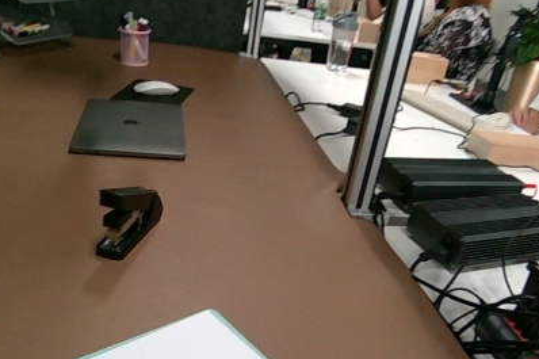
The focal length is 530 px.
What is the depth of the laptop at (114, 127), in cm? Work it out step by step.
Actual size ≈ 20.8 cm
Opposite edges: (77, 125), (183, 131)
Size in the image = √((183 - 77)² + (131 - 125)²) = 106 px
Distance from the camera = focal length × actual size / size in the image = 530 × 20.8 / 106 = 104.0 cm
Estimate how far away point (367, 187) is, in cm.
86.4
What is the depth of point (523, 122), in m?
1.542
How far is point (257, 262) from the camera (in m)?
0.708
